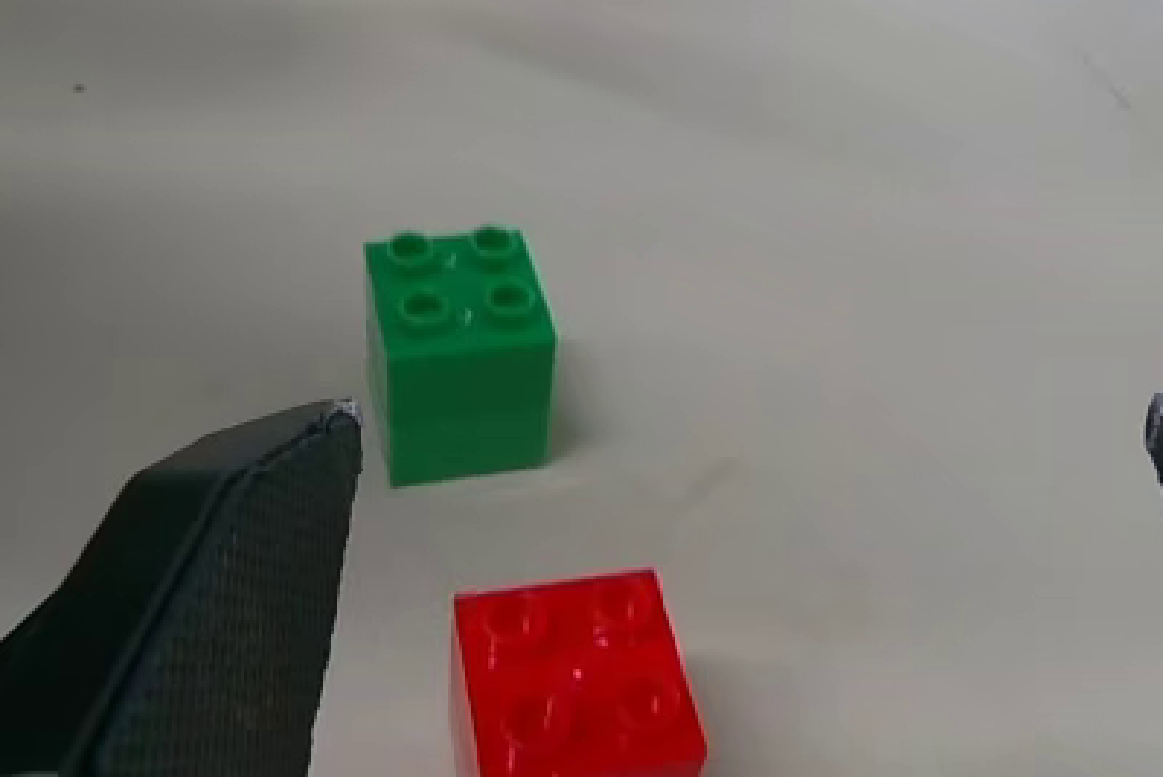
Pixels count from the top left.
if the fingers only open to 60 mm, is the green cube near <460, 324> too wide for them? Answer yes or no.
No.

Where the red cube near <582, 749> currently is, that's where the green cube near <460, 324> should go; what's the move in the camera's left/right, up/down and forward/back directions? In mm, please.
25 right / 56 down / 54 back

